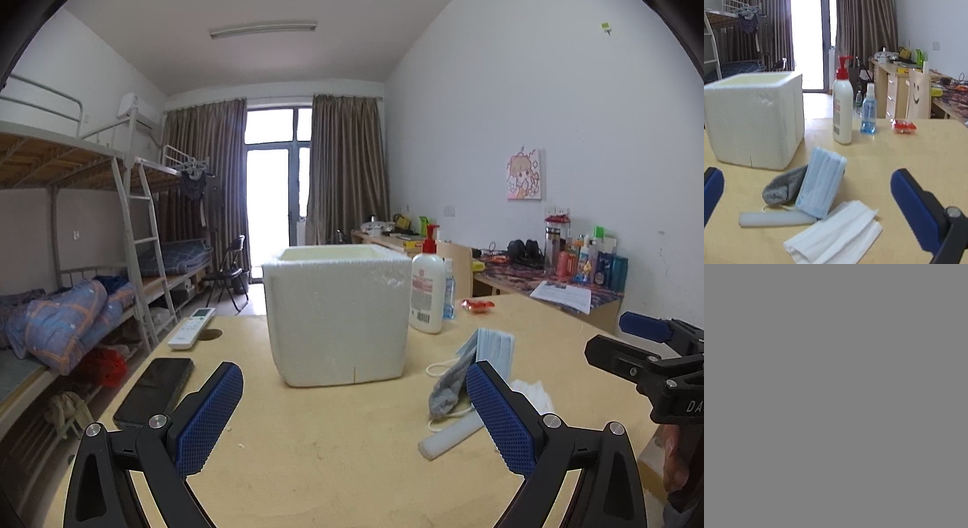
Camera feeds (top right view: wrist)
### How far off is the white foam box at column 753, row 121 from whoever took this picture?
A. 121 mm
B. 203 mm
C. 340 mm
C.

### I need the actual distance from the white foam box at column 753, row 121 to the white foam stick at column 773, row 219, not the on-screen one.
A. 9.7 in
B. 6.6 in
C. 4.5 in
B.

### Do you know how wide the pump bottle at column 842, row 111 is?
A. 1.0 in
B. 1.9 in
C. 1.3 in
B.

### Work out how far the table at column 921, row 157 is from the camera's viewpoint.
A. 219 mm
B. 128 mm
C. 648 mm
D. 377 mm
D.

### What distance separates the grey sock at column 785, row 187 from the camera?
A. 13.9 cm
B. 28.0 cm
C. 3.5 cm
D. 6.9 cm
B.

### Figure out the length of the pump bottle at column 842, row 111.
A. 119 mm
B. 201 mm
B.

